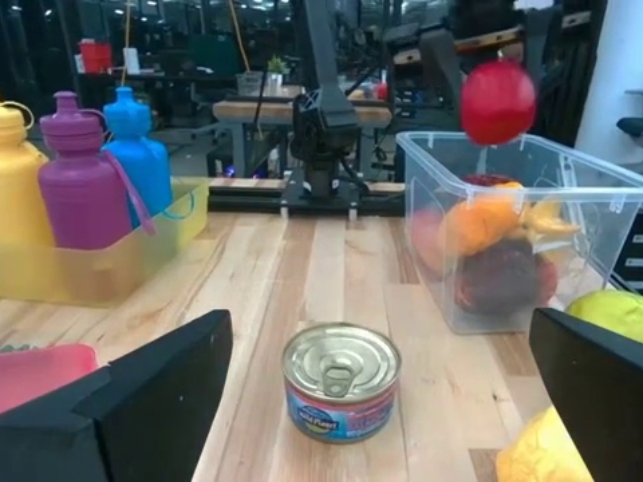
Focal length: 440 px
(1) What distance is the tin can from the camera at, in millimetres? Roughly is fine.
Solution: About 317 millimetres.
(2) Could you tell me the width of the tin can, in millimetres? Roughly is fine.
Solution: About 76 millimetres.
